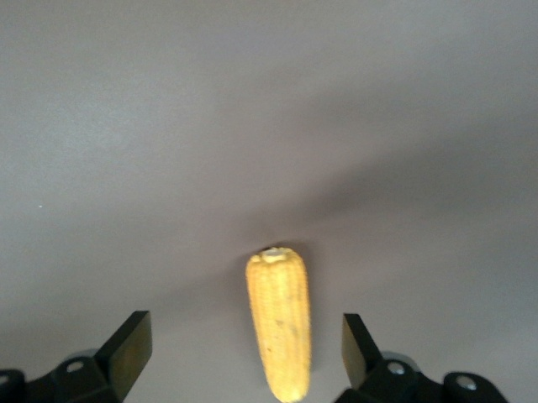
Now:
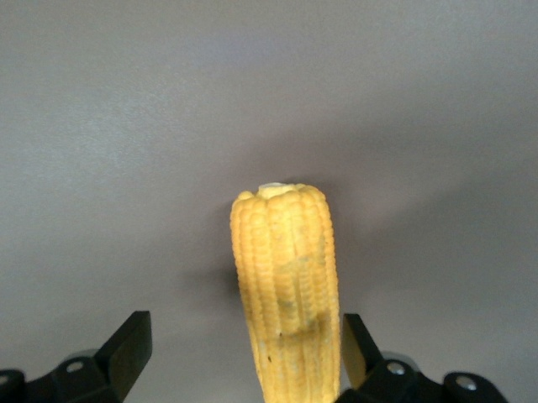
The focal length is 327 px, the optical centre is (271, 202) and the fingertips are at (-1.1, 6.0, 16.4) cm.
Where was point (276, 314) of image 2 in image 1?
[274, 327]
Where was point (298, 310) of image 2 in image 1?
[286, 325]
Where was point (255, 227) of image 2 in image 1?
[262, 281]
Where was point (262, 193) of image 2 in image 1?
[265, 258]
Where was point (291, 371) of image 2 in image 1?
[281, 356]
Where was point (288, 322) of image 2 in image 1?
[281, 331]
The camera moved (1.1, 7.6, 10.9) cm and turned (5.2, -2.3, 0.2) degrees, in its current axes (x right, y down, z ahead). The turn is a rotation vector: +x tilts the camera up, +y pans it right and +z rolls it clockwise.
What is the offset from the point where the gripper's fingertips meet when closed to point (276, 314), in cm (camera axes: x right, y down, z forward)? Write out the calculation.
Match in image 1: (274, 327)
Lens distortion: small
Without the rotation = (274, 327) rotated by (-5.2, 2.3, -0.2) degrees = (288, 362)
Shift in y = 362 - 314 = 48 px
Pixels from centre = 362 - 202 = 160 px
Depth = (focal length · move down - pixels from centre · move ahead) / shift = (327 · 7.6 - 160 · 10.9) / 48 = (2485.2 - 1744) / 48 = 741.2 / 48 = 15.4 cm
Right of the camera = (x - centre x) · depth / focal length = (276 - 271) · 15.4 / 327 = 0.2 cm
Down from the camera = (y - centre y) · depth / focal length = (314 - 202) · 15.4 / 327 = 5.3 cm
From the fingertips = (right, down, depth) - fingertips = (0.2, 5.3, 15.4) - (-1.1, 6.0, 16.4) = (1.3, -0.7, -1.0) cm
Would the fingertips close on that exact spot? yes
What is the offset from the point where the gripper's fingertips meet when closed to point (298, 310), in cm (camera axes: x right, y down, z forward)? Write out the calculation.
Match in image 1: (286, 325)
Lens distortion: small
Without the rotation = (286, 325) rotated by (-5.2, 2.3, -0.2) degrees = (301, 360)
Shift in y = 360 - 310 = 50 px
Pixels from centre = 360 - 202 = 158 px
Depth = (focal length · move down - pixels from centre · move ahead) / shift = (327 · 7.6 - 158 · 10.9) / 50 = (2485.2 - 1722.2) / 50 = 763 / 50 = 15.3 cm
Right of the camera = (x - centre x) · depth / focal length = (298 - 271) · 15.3 / 327 = 1.3 cm
Down from the camera = (y - centre y) · depth / focal length = (310 - 202) · 15.3 / 327 = 5.1 cm
From the fingertips = (right, down, depth) - fingertips = (1.3, 5.1, 15.3) - (-1.1, 6.0, 16.4) = (2.4, -0.9, -1.1) cm
Would the fingertips close on that exact spot? maybe
